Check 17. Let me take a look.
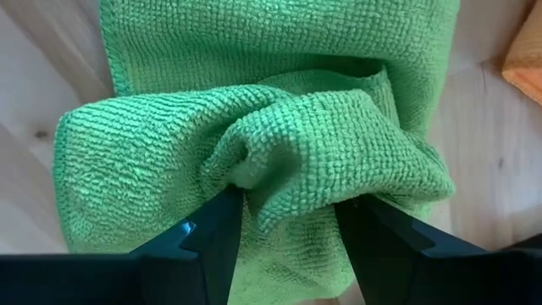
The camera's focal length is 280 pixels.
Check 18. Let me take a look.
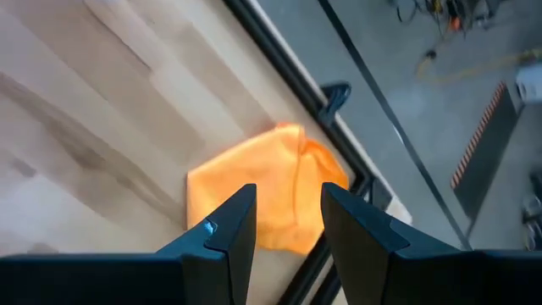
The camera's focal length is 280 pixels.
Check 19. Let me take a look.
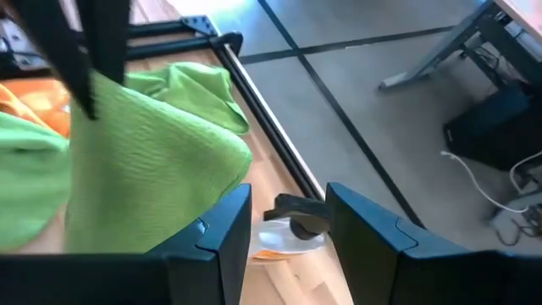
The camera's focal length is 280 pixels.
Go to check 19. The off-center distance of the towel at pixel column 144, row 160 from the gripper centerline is 2.2 inches to the left.
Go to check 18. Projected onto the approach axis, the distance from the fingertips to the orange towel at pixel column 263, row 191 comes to 8.1 inches.
